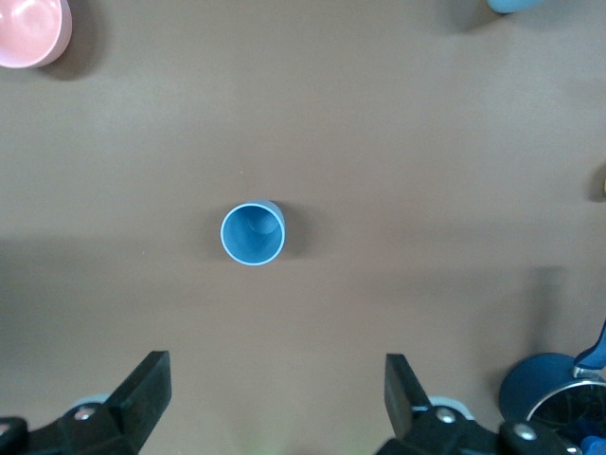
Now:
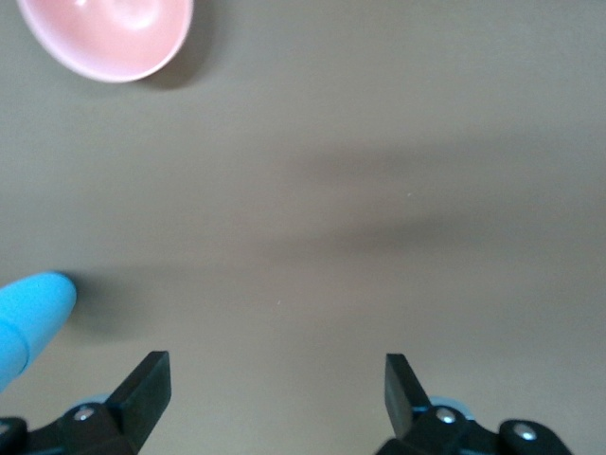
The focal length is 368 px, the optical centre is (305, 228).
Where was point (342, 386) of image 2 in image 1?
[196, 333]
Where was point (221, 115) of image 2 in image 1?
[99, 101]
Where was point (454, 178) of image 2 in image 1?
[276, 162]
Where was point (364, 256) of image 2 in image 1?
[208, 219]
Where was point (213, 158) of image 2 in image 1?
[93, 133]
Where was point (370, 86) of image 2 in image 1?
[207, 87]
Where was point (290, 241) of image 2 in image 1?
[150, 202]
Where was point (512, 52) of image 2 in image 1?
[313, 68]
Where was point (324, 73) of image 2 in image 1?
[173, 75]
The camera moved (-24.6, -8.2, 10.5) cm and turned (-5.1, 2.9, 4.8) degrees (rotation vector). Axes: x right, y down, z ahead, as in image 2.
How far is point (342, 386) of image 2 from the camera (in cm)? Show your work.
In image 1: (196, 333)
Lens distortion: small
With the camera's turn undone = (196, 333) rotated by (5.1, -2.9, -4.8) degrees = (186, 309)
Disparity in x = 186 - 342 = -156 px
Pixels from centre = 186 - 305 = -119 px
Depth = (focal length * move right - pixels from centre * move ahead) / disparity = (368 * (-24.6) - (-119) * 10.5) / (-156) = (-9052.8 - (-1249.5)) / (-156) = -7803.3 / (-156) = 50.0 cm
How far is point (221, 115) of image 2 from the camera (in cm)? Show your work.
In image 1: (99, 101)
Lens distortion: small
With the camera's turn undone = (99, 101) rotated by (5.1, -2.9, -4.8) degrees = (54, 78)
Disparity in x = 54 - 221 = -167 px
Pixels from centre = 54 - 305 = -251 px
Depth = (focal length * move right - pixels from centre * move ahead) / disparity = (368 * (-24.6) - (-251) * 10.5) / (-167) = (-9052.8 - (-2635.5)) / (-167) = -6417.3 / (-167) = 38.4 cm
